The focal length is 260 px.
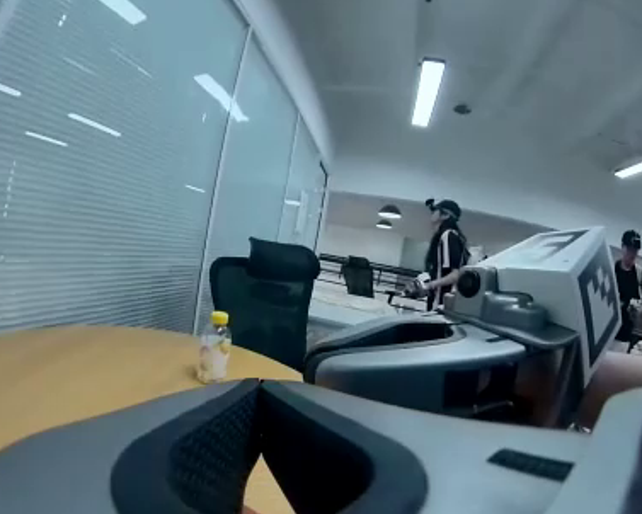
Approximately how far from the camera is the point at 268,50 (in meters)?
1.494

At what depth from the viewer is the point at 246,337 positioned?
96.1 cm

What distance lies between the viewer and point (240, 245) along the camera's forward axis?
1.663 metres

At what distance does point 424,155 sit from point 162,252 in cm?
413.5

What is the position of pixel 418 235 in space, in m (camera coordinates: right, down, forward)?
(1.825, -0.392, 4.875)

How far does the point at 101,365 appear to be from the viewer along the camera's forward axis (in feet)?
1.416

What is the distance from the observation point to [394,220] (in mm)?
4903

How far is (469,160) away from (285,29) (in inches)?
134.24

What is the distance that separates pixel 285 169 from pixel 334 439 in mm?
2339

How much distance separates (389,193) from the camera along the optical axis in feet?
13.420

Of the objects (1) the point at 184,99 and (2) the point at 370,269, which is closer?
(1) the point at 184,99

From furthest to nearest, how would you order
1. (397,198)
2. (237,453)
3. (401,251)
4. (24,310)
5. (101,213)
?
1. (401,251)
2. (397,198)
3. (101,213)
4. (24,310)
5. (237,453)

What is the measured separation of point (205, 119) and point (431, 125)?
390.0 centimetres

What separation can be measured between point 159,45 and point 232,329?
1159 millimetres

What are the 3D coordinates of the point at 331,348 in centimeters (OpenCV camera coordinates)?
(0.6, 4.7, 13.2)

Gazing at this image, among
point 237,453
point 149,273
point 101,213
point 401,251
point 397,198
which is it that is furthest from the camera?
point 401,251

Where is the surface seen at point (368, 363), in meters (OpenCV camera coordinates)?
(0.022, 0.047, 0.112)

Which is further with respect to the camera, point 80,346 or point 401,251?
point 401,251

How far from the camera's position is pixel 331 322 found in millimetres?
1347

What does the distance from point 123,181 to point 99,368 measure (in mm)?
633

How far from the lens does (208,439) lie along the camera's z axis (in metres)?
0.064

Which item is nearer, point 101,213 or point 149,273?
point 101,213

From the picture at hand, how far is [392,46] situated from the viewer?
93.19 inches
